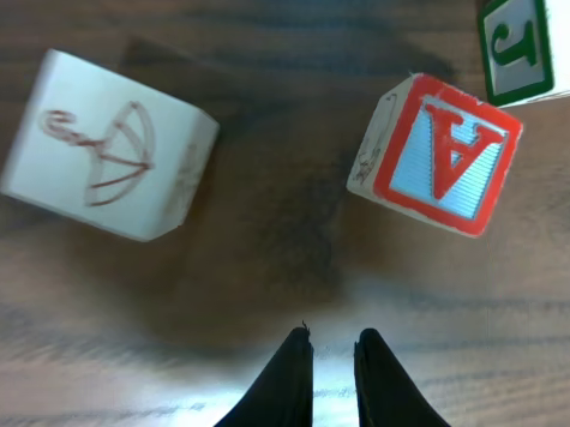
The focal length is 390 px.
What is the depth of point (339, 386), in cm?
12.1
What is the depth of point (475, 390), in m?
0.128
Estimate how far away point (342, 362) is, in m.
0.120
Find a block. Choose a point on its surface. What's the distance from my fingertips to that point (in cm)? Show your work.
Where the fingertips would meet: pixel (330, 349), depth ≈ 9.5 cm
Block: pixel (113, 144), depth ≈ 7.7 cm
Ahead = object depth - fingertip depth = 7.7 - 9.5 = -1.8 cm
Right of the fingertips ≈ -4.3 cm
Down from the fingertips ≈ -4.7 cm
Total distance = √(ahead² + right² + down²) = √((-1.8)² + (-4.3)² + (-4.7)²) = 6.6 cm
